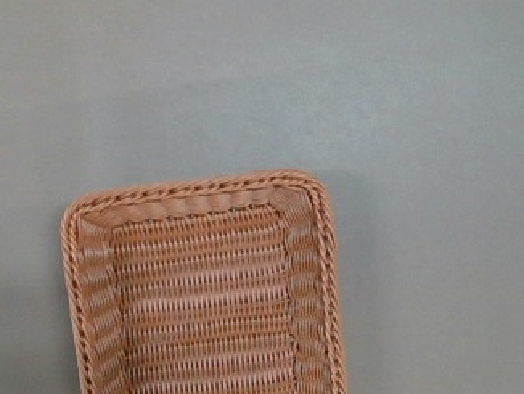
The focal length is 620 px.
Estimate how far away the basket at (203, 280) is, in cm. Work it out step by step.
Real span ≈ 24.3 cm
Edges: (80, 375), (342, 344)
Span in the image = √((342 - 80)² + (375 - 344)²) = 264 px
Depth = focal length · real span / span in the image = 620 · 24.3 / 264 = 57.1 cm
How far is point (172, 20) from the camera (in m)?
0.60
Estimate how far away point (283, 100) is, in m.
0.60
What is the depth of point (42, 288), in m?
0.62
